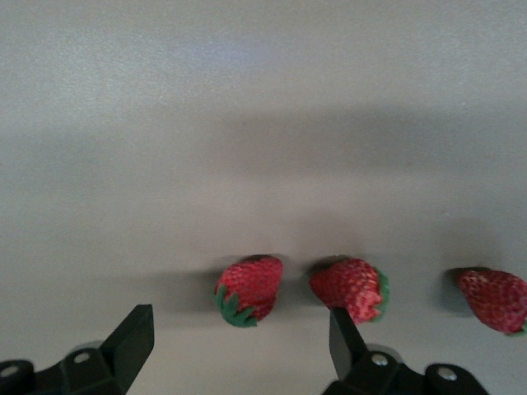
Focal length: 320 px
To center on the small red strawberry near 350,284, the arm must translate right.
